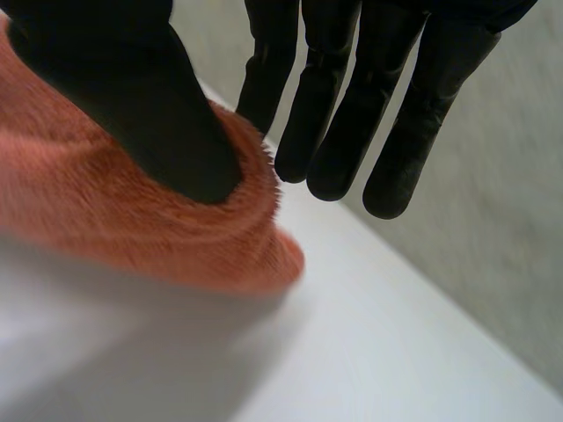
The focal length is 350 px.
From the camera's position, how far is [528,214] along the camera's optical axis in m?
0.520

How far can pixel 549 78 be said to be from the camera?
19.35 inches

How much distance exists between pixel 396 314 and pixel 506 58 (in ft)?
1.363

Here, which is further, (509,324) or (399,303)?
(509,324)

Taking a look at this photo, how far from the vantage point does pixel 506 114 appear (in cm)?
51.8

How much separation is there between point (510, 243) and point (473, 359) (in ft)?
0.659

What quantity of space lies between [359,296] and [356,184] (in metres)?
0.284

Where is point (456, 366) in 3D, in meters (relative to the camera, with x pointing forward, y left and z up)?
(0.395, -0.204, -0.182)

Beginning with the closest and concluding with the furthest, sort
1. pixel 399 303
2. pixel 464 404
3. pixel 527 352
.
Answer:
pixel 464 404 < pixel 399 303 < pixel 527 352

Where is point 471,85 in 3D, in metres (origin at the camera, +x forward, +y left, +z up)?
(0.533, -0.299, 0.190)

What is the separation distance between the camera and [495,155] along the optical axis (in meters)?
0.530

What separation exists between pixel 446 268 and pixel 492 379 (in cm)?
18.8

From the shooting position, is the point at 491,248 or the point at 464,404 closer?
the point at 464,404

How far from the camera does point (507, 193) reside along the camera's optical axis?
20.82 inches

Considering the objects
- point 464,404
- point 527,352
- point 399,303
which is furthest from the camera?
point 527,352

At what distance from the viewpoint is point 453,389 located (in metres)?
0.353

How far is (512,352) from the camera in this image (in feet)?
1.800

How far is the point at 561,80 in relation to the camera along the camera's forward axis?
48.6 cm

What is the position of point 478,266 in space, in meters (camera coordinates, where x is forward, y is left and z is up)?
(0.558, -0.324, -0.095)

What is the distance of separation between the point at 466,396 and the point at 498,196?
1.033ft

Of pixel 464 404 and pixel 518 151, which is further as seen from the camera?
pixel 518 151

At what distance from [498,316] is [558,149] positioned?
0.271 metres

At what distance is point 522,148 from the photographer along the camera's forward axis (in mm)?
514
